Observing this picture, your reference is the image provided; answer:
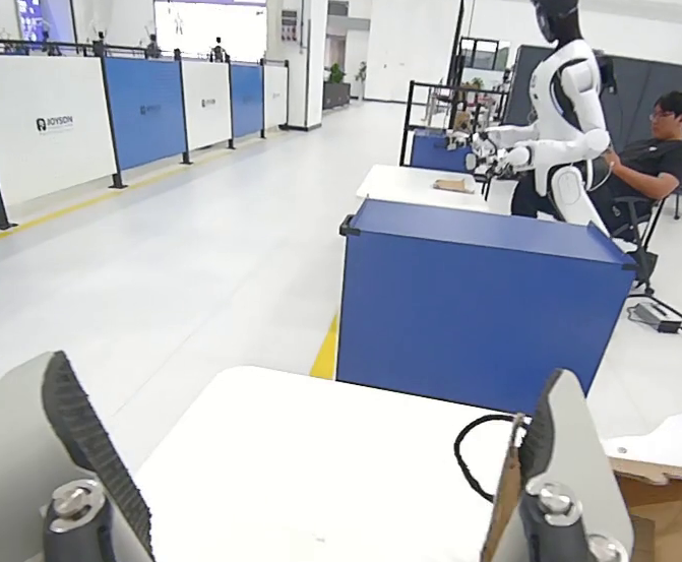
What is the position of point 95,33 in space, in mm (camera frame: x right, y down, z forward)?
(-2993, -3001, 6389)

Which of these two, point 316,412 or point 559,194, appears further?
point 559,194

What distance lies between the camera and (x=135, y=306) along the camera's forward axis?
2450 millimetres

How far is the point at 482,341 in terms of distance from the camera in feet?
3.719

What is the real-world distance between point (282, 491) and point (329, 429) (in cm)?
13.0

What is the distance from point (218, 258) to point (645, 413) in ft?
8.107

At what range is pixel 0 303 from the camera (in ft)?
7.790

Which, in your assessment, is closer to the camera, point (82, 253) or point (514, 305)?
point (514, 305)

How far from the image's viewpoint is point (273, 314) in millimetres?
2491

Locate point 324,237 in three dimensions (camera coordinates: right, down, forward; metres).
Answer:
(-0.118, -0.313, 3.703)

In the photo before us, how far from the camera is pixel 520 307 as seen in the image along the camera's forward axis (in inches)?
42.99

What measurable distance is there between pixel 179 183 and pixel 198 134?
4.033ft

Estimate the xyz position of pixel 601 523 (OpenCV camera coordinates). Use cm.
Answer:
(4.8, 4.3, 8.1)

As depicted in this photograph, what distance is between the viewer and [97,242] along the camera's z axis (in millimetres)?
3276

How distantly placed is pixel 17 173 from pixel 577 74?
3523mm

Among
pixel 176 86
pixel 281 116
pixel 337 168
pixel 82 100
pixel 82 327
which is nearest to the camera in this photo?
pixel 82 327

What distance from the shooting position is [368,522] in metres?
0.500

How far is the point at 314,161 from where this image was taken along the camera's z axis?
6.590 m

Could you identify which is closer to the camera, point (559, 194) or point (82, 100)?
point (559, 194)

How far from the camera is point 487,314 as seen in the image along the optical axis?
1110 millimetres

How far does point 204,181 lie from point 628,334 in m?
4.033

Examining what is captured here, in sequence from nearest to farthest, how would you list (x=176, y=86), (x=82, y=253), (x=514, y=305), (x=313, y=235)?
1. (x=514, y=305)
2. (x=82, y=253)
3. (x=313, y=235)
4. (x=176, y=86)

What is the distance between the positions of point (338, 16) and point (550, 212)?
594.1cm
